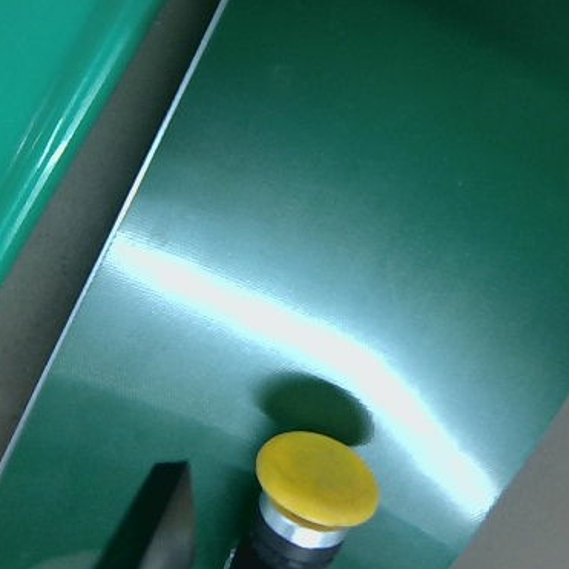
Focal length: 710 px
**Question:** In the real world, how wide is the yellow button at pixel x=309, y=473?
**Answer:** 3.7 cm

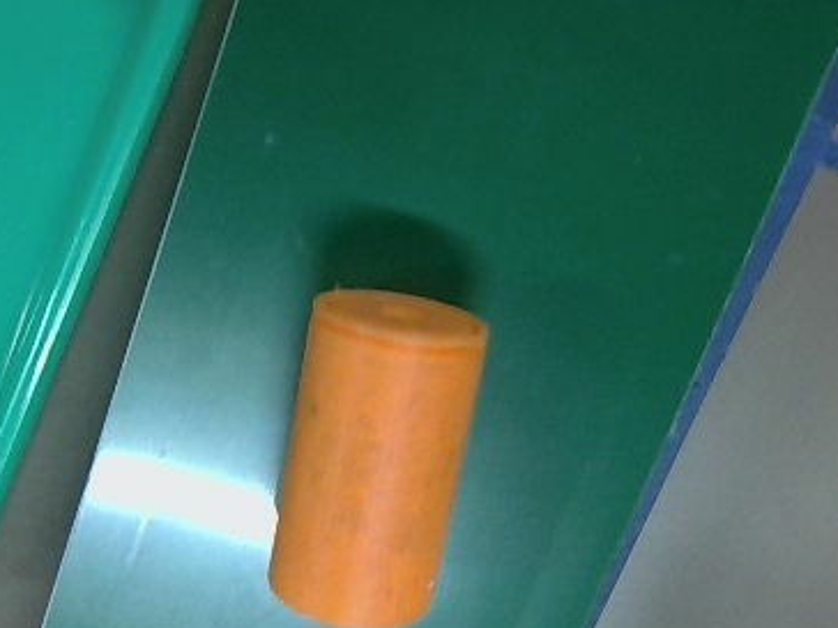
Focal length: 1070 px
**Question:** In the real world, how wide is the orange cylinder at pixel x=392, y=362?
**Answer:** 4.4 cm

